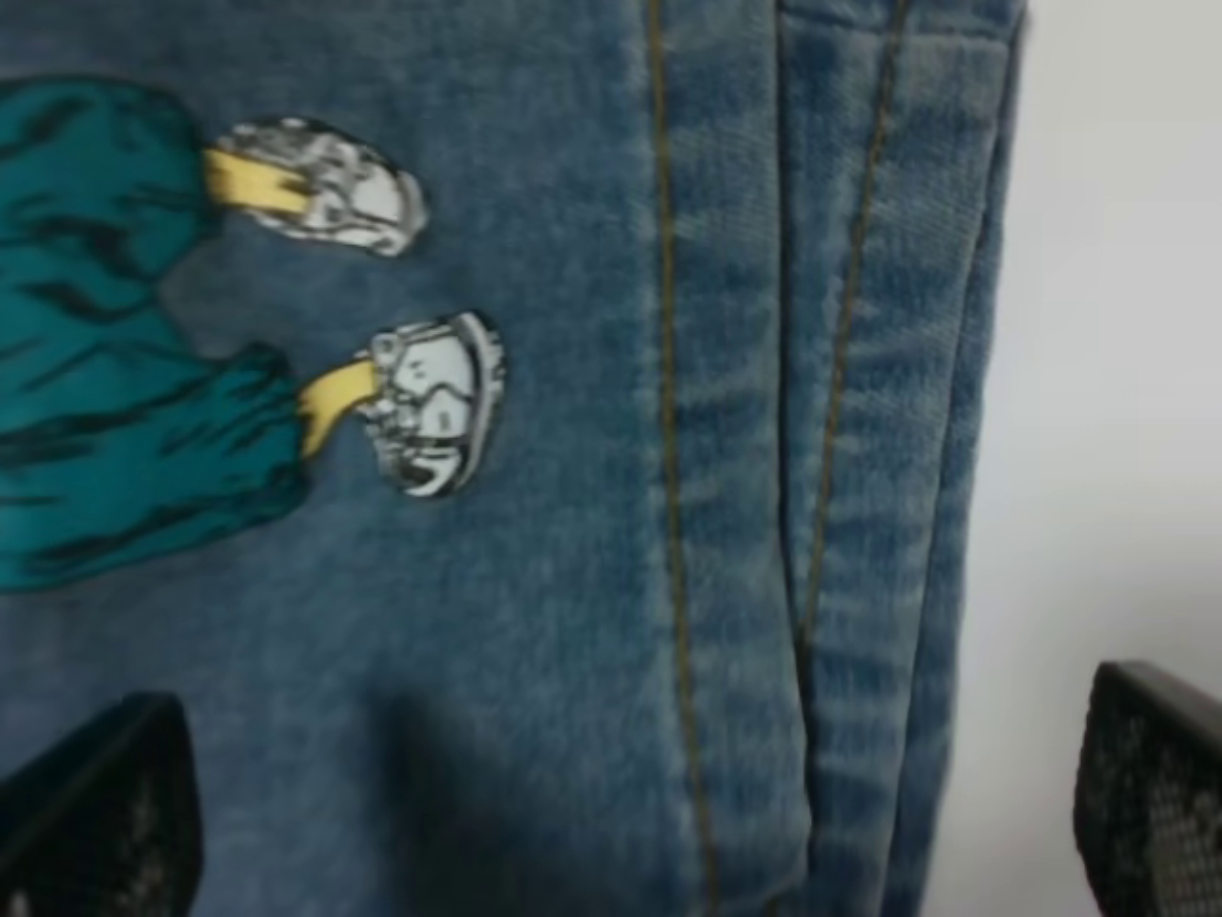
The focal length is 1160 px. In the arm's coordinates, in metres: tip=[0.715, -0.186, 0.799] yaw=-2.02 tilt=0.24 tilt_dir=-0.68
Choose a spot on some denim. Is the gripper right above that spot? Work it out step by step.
Denim: at (634, 677)
Spot straight below the gripper: (605, 624)
Error right in the picture ≈ 0.003 m
Error up in the picture ≈ -0.007 m
Picture right, in the arm's axes = (cos(yaw), sin(yaw)) = (cos(-2.02), sin(-2.02)) = (-0.434, -0.901)
Picture up, in the arm's axes = (-sin(yaw), cos(yaw)) = (0.901, -0.434)
Move = error right · picture right + error up · picture up = 0.003 · (-0.434, -0.901) + (-0.007) · (0.901, -0.434) = (-0.008, 0.000) m
Goal = tip + move = (0.715, -0.186) + (-0.008, 0.000) = (0.707, -0.186) m
Distance to move = √((-0.008)² + 0.000²) = 0.008 m
Lined up (within 0.02 m)? 0.008 < 0.02, so yes
